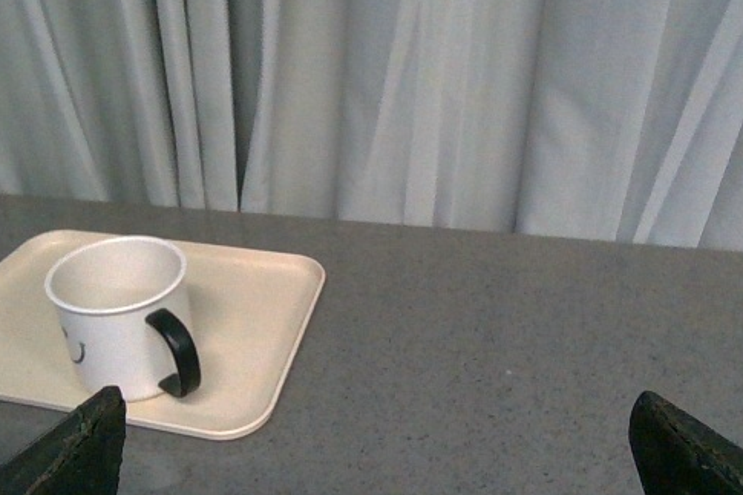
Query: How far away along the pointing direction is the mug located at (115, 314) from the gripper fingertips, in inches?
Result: 9.4
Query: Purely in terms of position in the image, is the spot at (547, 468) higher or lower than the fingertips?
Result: lower
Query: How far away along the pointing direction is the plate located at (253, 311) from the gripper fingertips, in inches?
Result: 14.1
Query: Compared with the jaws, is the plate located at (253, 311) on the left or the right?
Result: left
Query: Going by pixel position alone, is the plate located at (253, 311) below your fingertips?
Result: no
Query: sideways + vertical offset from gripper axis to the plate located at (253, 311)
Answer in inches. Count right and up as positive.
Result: -2.9, -8.8
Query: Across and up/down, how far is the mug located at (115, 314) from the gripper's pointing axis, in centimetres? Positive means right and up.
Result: -14.2, -14.5
